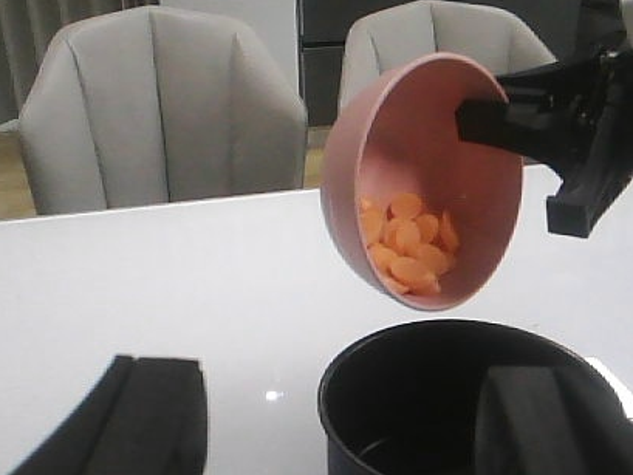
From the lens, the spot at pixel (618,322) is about 668mm away.
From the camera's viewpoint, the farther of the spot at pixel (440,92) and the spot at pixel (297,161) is the spot at pixel (297,161).
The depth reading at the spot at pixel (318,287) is 742mm.
